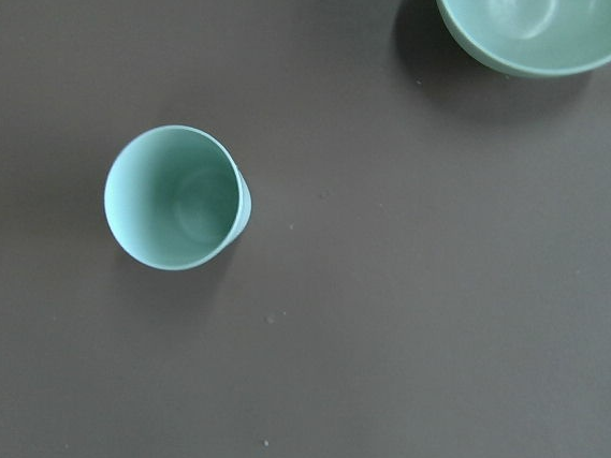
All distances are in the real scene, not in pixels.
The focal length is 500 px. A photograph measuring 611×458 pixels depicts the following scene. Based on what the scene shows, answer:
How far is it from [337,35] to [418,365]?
0.234 metres

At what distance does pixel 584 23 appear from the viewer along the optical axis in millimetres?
303

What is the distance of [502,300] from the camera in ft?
1.103

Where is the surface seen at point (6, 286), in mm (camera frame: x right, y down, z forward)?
(-216, 42, 359)

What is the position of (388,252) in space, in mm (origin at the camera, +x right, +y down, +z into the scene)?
(57, 16, 341)

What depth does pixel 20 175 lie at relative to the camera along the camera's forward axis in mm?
359

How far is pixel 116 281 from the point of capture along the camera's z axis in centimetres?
35.4

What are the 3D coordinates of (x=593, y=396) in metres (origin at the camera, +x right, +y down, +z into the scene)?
(0.191, 0.111, 0.332)

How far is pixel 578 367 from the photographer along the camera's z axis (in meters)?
0.333

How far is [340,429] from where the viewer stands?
343 mm

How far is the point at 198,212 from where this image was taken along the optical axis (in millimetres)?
351

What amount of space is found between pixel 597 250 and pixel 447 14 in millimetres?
185

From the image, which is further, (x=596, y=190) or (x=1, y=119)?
(x=1, y=119)

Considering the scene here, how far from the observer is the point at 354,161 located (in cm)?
34.3

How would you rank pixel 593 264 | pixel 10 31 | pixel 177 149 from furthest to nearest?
pixel 10 31, pixel 593 264, pixel 177 149

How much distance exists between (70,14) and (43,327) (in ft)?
0.748

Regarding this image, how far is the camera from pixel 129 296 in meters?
0.353

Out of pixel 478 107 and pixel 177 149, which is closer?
pixel 177 149

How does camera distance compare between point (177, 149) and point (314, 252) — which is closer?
point (177, 149)

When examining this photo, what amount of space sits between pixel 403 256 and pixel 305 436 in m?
0.140

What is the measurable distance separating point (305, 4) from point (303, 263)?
18.2 cm

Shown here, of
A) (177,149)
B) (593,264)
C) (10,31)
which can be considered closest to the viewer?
(177,149)

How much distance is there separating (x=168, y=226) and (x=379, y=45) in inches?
7.59
